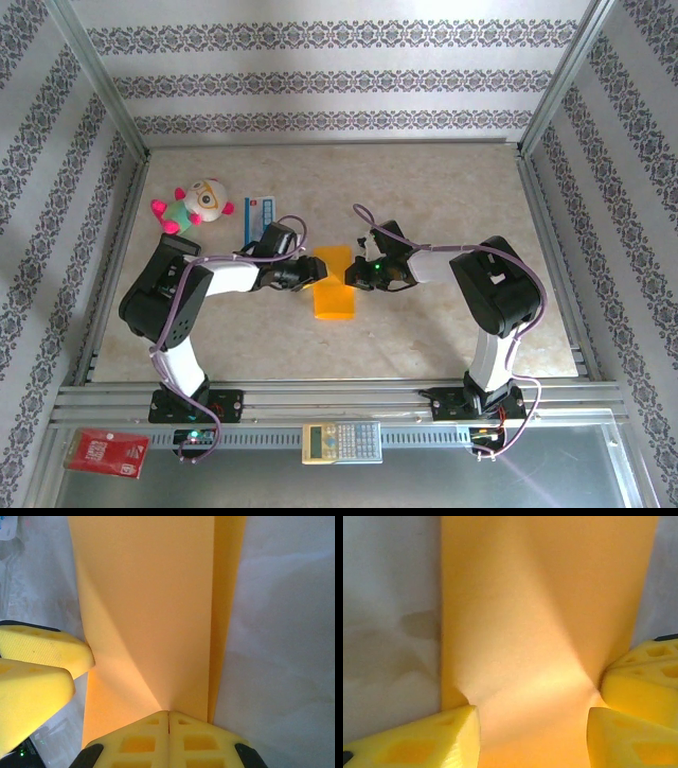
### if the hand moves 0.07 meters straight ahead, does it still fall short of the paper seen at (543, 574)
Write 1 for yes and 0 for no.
0

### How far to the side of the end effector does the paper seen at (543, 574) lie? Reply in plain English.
Relative to the jaws, the side-to-side position of the paper seen at (543, 574) is 0.003 meters to the right.

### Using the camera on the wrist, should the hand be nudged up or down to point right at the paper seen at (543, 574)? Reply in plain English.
In the camera picture, the jaws need to travel toward the paper seen at (543, 574) by going up.

